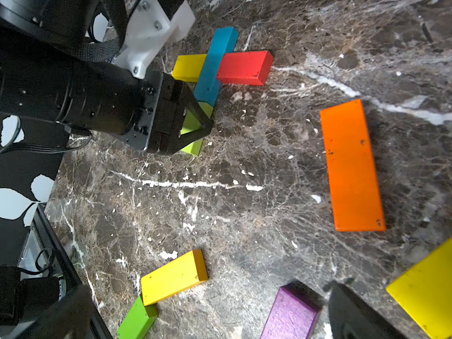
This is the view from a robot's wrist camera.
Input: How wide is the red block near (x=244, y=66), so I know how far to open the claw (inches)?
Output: roughly 1.3 inches
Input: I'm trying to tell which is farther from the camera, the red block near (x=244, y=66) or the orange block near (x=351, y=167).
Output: The red block.
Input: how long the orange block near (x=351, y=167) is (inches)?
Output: 3.5 inches or so.
